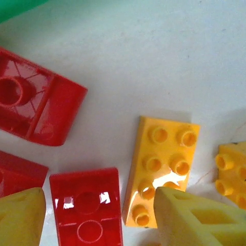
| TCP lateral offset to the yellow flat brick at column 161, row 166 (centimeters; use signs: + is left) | -3 |
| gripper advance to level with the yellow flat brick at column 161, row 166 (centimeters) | 2 |
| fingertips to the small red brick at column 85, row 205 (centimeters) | 1 |
